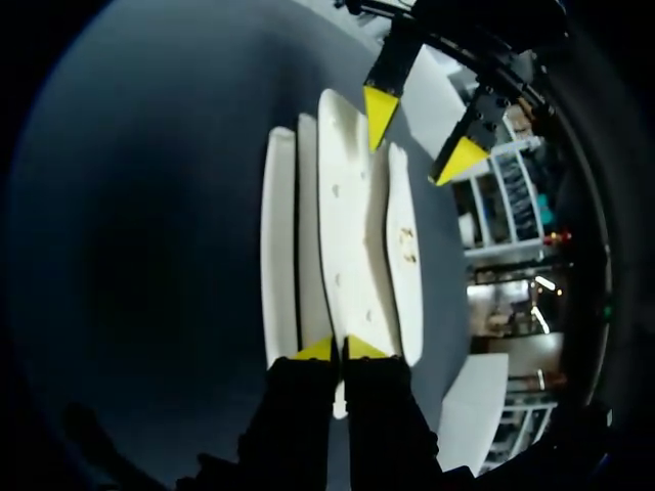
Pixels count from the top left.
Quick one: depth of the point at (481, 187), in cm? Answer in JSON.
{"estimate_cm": 226.2}
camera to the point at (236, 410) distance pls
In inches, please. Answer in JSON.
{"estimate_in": 3.9}
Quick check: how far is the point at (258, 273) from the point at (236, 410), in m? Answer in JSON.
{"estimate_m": 0.093}
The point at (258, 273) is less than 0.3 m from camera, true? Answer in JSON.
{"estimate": true}
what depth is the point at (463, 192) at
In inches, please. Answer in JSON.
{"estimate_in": 101.4}
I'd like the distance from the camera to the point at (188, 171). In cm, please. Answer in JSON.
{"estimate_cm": 10.2}
